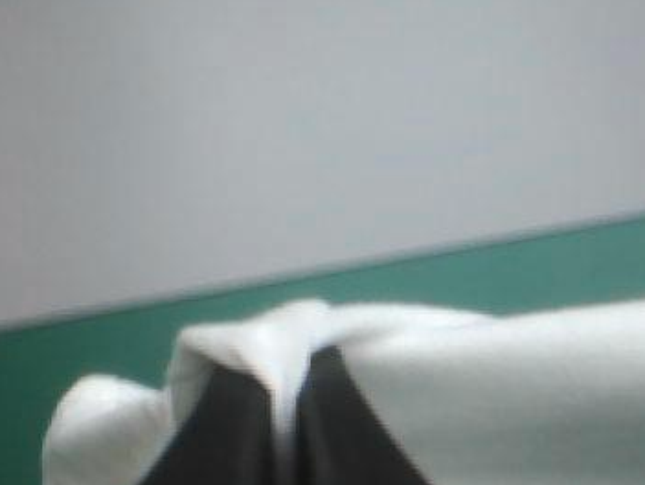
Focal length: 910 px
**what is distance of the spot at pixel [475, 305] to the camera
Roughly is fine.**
~42 cm.

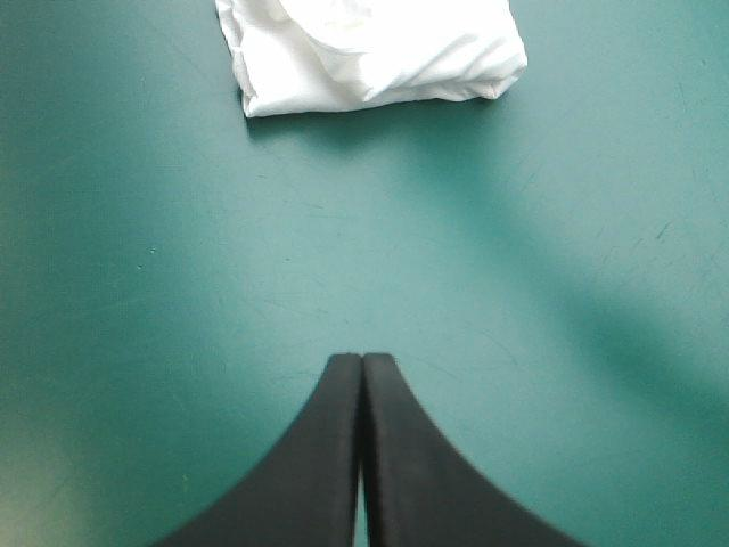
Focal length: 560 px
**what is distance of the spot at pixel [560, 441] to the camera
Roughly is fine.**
~38 cm.

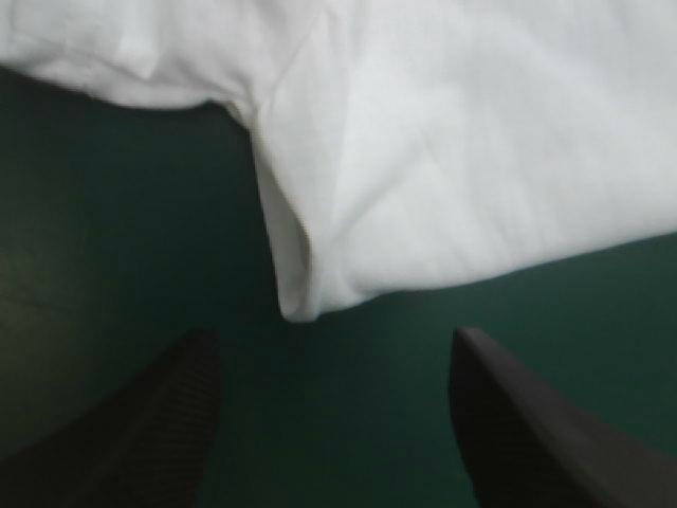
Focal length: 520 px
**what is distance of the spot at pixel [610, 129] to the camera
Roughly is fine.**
~17 cm.

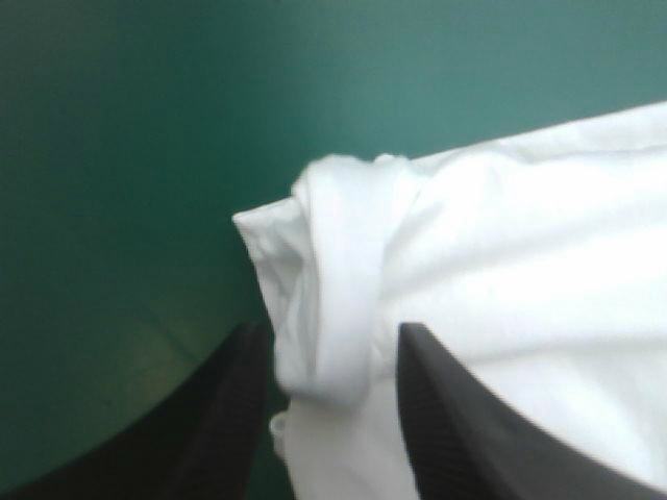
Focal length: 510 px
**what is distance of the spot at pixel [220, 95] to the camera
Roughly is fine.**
~17 cm.

